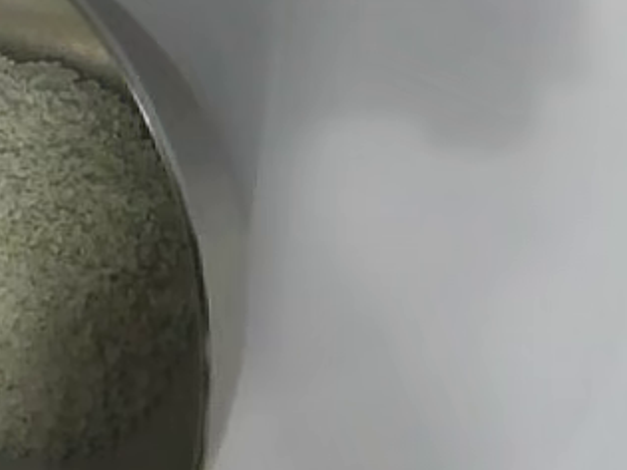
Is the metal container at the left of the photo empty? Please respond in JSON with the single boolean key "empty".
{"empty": false}
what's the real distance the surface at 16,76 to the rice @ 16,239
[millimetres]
51 millimetres
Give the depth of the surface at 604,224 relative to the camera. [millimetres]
277 millimetres
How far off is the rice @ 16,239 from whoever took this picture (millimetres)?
319 millimetres
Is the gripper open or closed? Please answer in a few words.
No gripper is visible.
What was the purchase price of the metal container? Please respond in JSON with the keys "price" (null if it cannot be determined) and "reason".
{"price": null, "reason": "The purchase price cannot be determined from the photo."}
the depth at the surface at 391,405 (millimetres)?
298 millimetres
